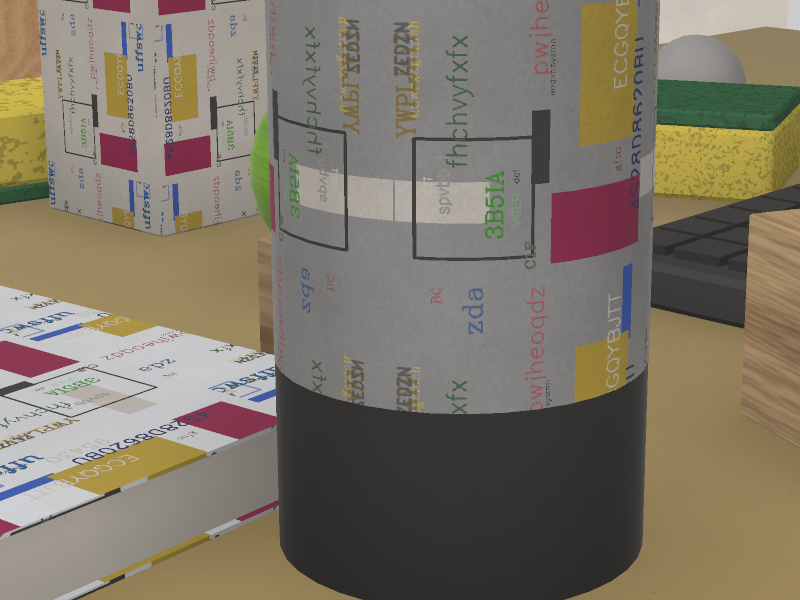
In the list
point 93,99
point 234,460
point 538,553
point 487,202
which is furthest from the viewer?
point 93,99

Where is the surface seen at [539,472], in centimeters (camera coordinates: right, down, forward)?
(2.6, 3.2, 35.1)

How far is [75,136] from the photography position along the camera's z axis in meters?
0.660

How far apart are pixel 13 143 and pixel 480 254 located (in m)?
0.382

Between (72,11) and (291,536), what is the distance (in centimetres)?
32.0

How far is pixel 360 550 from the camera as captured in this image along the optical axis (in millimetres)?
359

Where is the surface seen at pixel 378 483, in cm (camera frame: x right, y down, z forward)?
(-0.4, 3.5, 35.3)

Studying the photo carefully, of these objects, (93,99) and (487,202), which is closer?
(487,202)

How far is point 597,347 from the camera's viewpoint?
35.1 centimetres

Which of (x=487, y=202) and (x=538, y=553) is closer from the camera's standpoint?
(x=487, y=202)

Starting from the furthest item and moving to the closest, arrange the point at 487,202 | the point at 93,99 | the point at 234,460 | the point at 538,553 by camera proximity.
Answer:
1. the point at 93,99
2. the point at 234,460
3. the point at 538,553
4. the point at 487,202

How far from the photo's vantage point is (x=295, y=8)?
0.340m

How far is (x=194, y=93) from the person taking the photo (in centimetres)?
63.5

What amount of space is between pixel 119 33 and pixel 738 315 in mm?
235

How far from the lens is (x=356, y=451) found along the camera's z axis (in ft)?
1.161

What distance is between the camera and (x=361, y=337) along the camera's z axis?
1.137ft

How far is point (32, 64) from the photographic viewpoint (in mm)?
1070

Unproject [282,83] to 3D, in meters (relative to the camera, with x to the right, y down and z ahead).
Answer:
(-0.022, -0.040, 0.349)

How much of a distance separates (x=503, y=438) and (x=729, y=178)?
353 millimetres

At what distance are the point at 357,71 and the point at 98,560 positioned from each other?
0.365 ft

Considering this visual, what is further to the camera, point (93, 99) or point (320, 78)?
point (93, 99)

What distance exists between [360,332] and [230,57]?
314 millimetres

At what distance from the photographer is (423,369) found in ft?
1.128
